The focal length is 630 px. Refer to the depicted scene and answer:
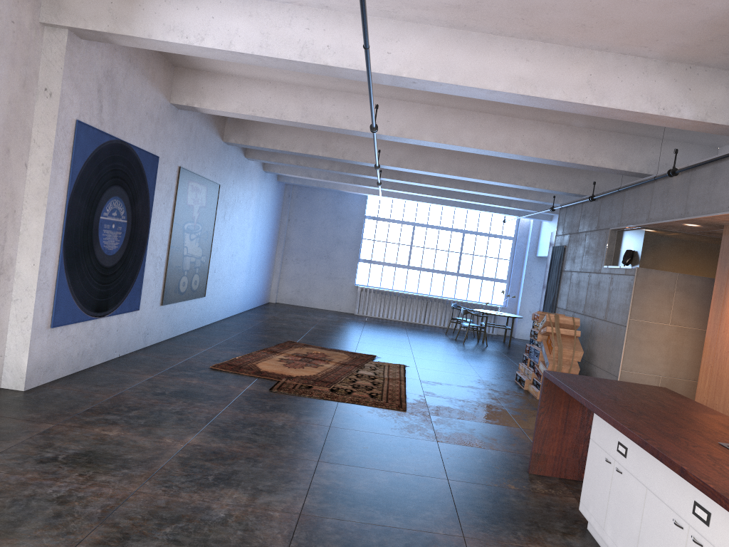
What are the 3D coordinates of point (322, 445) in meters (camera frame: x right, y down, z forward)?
(-0.62, 1.44, 5.74)

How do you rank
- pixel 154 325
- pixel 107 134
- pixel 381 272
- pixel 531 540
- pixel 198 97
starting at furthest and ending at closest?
1. pixel 381 272
2. pixel 154 325
3. pixel 198 97
4. pixel 107 134
5. pixel 531 540

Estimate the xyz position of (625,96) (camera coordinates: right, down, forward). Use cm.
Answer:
(219, -179, 591)

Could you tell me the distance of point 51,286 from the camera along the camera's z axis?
20.7 feet

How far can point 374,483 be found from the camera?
4.95 meters

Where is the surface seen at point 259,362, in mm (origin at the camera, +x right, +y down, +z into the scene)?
(-1902, 1080, 9100)

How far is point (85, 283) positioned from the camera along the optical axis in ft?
22.9

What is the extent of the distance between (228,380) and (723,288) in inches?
232

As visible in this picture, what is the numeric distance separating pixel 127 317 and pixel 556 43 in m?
6.19

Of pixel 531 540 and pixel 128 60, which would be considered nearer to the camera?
pixel 531 540

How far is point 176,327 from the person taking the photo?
10.5 m

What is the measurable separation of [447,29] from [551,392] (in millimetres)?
3488

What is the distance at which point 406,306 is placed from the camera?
743 inches

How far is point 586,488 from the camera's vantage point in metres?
4.63

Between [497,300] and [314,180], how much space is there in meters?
6.61

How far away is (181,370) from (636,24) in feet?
20.7

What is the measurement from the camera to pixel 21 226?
6.01 m

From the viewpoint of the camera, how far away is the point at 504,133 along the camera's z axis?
28.8 feet

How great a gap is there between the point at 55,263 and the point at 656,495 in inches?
227

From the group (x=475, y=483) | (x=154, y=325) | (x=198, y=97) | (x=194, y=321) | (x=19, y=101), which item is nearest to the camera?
(x=475, y=483)

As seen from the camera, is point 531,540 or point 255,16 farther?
point 255,16

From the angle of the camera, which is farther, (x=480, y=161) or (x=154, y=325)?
(x=480, y=161)

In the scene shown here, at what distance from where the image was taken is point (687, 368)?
27.8ft
